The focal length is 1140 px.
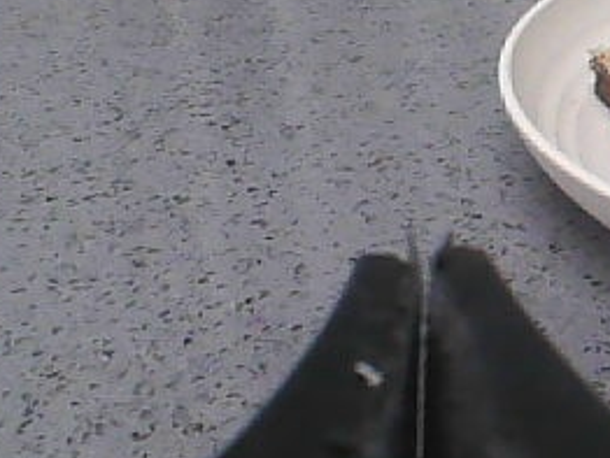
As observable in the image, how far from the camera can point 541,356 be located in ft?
0.308

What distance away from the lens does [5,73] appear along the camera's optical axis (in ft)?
1.310

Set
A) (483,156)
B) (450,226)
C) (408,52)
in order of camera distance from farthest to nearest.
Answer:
(408,52), (483,156), (450,226)

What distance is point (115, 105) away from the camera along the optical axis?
36.6 cm

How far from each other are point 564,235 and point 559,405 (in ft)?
0.624

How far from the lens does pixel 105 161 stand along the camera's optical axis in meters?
0.334

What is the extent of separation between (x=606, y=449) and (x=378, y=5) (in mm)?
346

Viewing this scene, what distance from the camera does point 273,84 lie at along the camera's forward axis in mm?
364

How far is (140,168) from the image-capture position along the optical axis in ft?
1.075

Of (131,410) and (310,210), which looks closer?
(131,410)

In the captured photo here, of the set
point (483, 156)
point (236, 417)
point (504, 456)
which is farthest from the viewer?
point (483, 156)

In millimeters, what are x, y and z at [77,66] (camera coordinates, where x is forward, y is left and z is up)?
(397, 78, 56)

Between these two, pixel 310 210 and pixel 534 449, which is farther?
pixel 310 210

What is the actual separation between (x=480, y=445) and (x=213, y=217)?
0.220 metres

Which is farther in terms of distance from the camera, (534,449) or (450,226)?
(450,226)

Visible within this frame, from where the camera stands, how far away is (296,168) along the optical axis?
1.035ft

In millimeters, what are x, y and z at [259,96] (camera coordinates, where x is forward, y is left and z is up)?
(359, 14, 41)

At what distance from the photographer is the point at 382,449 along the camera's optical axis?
8.5 cm

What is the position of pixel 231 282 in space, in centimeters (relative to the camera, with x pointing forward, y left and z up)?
(27.4, 1.7, -1.2)

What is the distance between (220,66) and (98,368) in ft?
0.502

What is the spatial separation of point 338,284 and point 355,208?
33 mm

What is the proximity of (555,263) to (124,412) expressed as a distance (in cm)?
9.9

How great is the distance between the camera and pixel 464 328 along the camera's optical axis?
9.9 centimetres
